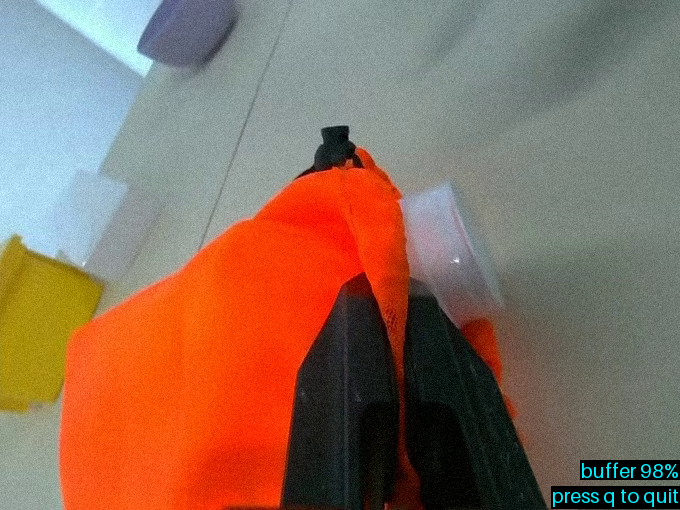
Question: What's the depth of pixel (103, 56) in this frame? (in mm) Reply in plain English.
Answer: Relative to the camera, pixel (103, 56) sits at a depth of 866 millimeters.

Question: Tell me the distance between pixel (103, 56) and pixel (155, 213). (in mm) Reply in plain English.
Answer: The vector from pixel (103, 56) to pixel (155, 213) has a length of 709 millimeters.

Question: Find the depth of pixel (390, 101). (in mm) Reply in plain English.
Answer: Measured from the camera, pixel (390, 101) is 204 millimeters away.

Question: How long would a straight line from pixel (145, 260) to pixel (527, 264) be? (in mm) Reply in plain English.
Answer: The segment joining pixel (145, 260) and pixel (527, 264) has a length of 310 millimeters.

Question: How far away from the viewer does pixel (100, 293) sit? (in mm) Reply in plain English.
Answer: From the lens, pixel (100, 293) is about 375 millimeters away.

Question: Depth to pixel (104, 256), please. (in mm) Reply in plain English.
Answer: The photo places pixel (104, 256) at a depth of 345 millimeters.

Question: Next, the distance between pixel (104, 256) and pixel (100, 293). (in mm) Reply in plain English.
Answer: Measured point to point, pixel (104, 256) and pixel (100, 293) are 49 millimeters apart.

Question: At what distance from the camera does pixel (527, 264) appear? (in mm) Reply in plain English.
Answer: From the lens, pixel (527, 264) is about 121 millimeters away.

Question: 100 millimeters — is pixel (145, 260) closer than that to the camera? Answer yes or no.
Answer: No.

